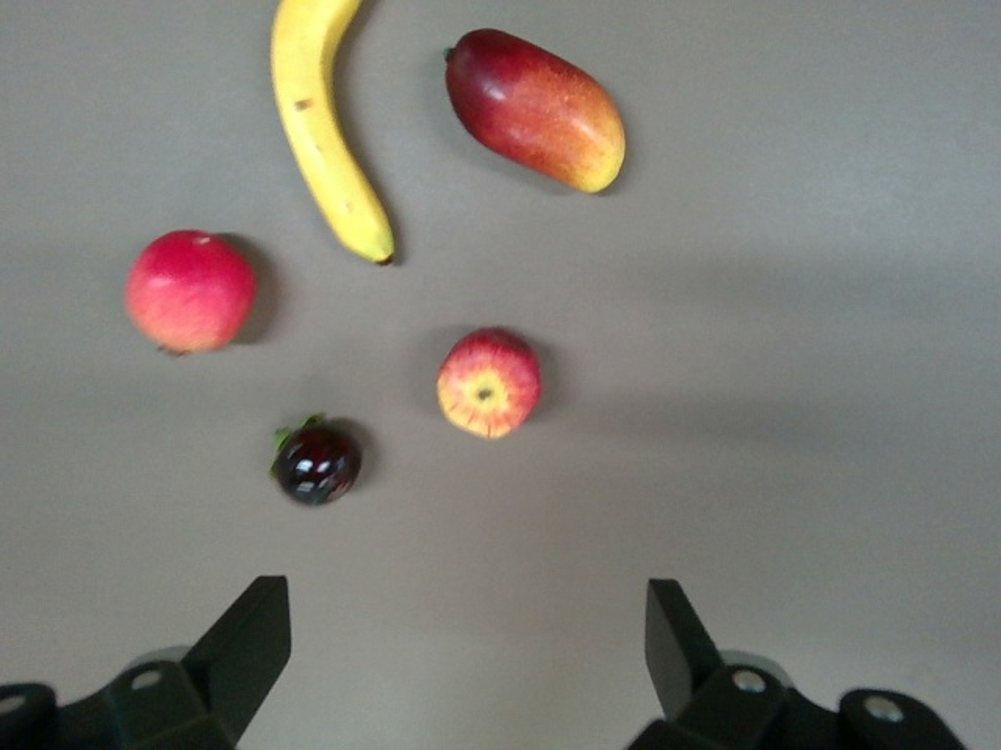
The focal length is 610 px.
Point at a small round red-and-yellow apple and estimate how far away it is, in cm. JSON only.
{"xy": [488, 383], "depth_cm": 38.0}
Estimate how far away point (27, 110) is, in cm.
41.6
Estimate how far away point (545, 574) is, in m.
0.48
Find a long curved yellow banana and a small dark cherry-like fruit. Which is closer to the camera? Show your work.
Long curved yellow banana: pixel (327, 130), depth ≈ 37.5 cm
Small dark cherry-like fruit: pixel (318, 463), depth ≈ 41.9 cm
Comparison: 37.5 < 41.9
Closer: long curved yellow banana
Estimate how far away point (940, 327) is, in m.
0.41
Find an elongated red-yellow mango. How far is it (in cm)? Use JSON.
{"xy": [535, 111], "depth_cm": 34.4}
